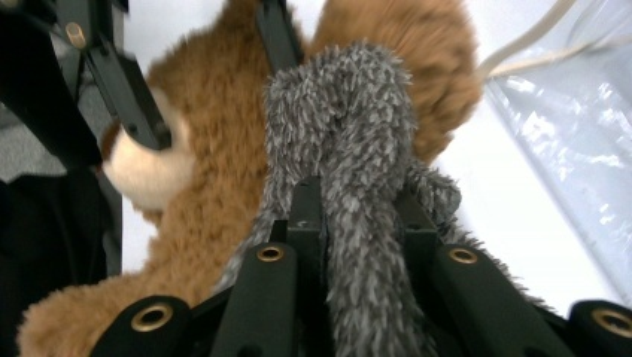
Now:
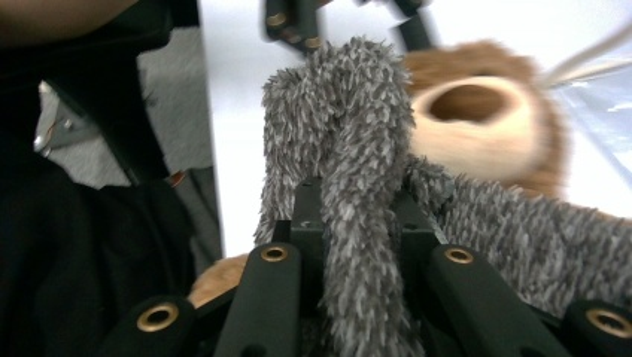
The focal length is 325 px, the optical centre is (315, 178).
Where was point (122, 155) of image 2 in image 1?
[44, 141]
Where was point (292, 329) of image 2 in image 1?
on the gripper
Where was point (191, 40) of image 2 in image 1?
hidden
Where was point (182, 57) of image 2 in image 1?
hidden
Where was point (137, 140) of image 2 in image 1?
[60, 125]
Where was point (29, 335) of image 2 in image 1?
out of view
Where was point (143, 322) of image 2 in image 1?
on the gripper
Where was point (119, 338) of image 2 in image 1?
on the gripper
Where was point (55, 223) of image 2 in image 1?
out of view
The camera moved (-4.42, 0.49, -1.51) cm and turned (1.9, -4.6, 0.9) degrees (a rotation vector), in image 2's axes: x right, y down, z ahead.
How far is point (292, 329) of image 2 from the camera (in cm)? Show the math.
In image 1: it moves with the camera, so can't triangulate
Depth ≈ 5.1 cm
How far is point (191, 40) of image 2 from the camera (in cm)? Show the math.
In image 1: hidden, so can't triangulate
Depth ≈ 145.1 cm
